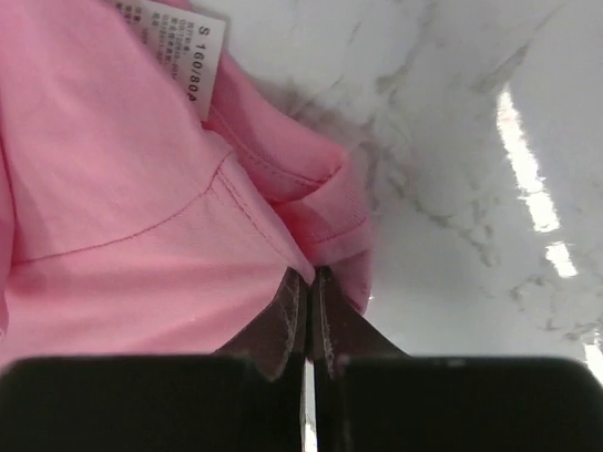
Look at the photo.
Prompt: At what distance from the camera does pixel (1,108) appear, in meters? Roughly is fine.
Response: 0.16

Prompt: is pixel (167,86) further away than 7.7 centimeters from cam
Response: Yes.

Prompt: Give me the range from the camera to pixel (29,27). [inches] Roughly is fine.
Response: 5

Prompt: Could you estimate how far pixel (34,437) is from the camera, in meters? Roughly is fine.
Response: 0.03

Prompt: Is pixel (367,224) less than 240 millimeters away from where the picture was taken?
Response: Yes.

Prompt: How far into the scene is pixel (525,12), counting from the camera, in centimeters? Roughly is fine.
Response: 11

